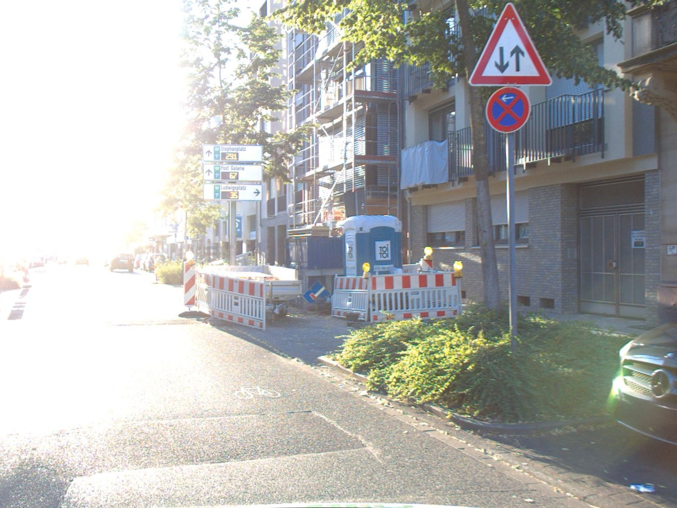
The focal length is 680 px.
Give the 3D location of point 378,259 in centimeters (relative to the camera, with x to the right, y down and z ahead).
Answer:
(92, 13, 1602)

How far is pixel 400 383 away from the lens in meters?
7.59

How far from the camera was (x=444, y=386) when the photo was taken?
6609 millimetres

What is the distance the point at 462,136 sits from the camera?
19172 mm

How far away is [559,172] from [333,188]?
1124 centimetres

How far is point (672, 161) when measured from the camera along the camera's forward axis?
12.9m

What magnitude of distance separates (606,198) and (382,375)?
923 cm

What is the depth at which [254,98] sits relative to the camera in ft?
71.3

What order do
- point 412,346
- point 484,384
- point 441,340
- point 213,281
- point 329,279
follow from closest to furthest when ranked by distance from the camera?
point 484,384 < point 441,340 < point 412,346 < point 213,281 < point 329,279

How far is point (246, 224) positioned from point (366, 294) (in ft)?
102

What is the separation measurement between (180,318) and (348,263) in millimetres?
4231

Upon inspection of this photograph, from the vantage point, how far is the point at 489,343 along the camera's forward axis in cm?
709

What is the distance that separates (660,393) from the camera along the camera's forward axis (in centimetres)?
495

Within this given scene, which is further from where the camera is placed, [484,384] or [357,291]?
[357,291]

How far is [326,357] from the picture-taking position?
9.69m

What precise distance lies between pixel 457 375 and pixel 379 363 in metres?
2.09

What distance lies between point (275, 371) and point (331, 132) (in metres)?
18.8

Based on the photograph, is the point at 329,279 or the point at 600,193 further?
the point at 329,279

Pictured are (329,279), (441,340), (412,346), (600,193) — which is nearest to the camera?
(441,340)

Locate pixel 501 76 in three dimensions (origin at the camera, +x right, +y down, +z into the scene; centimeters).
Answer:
(153, -158, 644)

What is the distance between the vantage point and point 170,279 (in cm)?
3338

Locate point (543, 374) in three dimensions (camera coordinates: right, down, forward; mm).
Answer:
(1927, 1078, 6484)

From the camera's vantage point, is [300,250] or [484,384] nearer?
[484,384]
